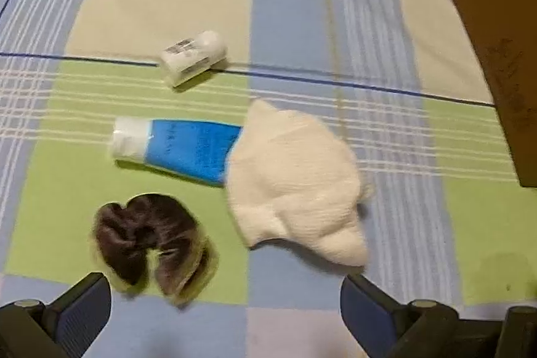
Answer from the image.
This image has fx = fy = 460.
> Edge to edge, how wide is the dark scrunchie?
Approximately 6.8 cm.
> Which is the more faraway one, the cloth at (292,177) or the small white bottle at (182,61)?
The small white bottle.
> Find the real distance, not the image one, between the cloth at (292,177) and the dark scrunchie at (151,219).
Approximately 8.1 cm.
